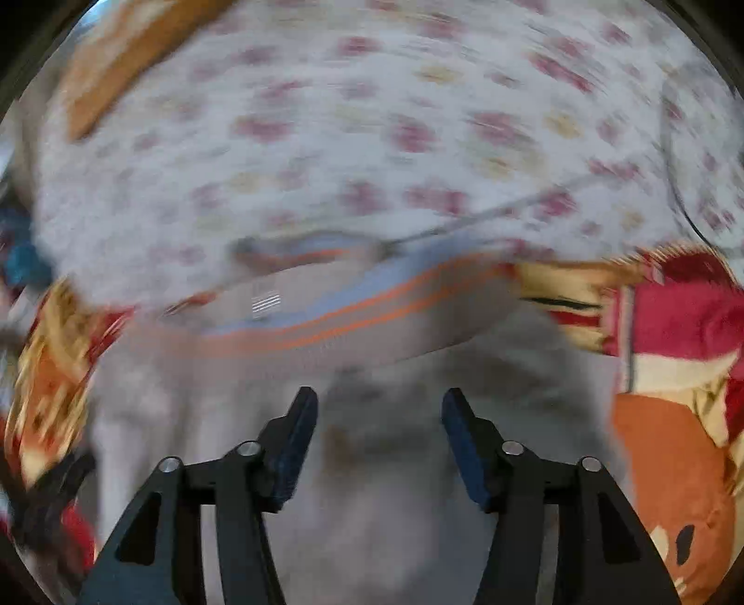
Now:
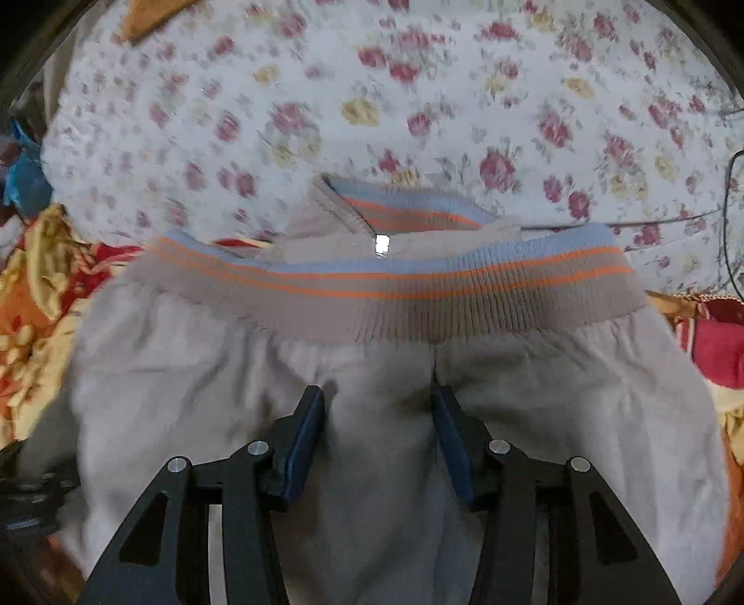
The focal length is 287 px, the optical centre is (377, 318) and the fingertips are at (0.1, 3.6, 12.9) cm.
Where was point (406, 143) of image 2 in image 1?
[293, 196]
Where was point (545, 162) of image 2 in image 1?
[413, 172]
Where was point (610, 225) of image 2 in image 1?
[503, 211]
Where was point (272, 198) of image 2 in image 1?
[213, 261]
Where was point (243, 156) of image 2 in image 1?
[184, 233]
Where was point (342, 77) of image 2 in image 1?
[237, 150]
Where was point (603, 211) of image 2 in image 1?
[489, 199]
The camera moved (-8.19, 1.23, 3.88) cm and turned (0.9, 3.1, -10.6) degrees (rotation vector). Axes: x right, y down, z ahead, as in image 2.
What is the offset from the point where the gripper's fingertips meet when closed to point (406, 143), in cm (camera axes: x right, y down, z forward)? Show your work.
Match in image 1: (293, 196)
Lens distortion: too large to triangulate
Depth by eye ≈ 16.8 cm
Right of the camera ≈ 2.0 cm
Down from the camera ≈ -11.9 cm
Offset = (right, down, depth) - fingertips = (2.0, -11.9, 16.8) - (0.1, 3.6, 12.9) = (1.9, -15.5, 3.9) cm
Would closing now pinch that exact spot? no
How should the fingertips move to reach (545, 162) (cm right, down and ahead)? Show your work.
Match in image 1: (413, 172)
Lens distortion: too large to triangulate
Depth by eye ≈ 15.2 cm
Right of the camera ≈ 11.8 cm
Down from the camera ≈ -10.9 cm
Offset = (right, down, depth) - fingertips = (11.8, -10.9, 15.2) - (0.1, 3.6, 12.9) = (11.7, -14.5, 2.3) cm
Would closing now pinch that exact spot? no
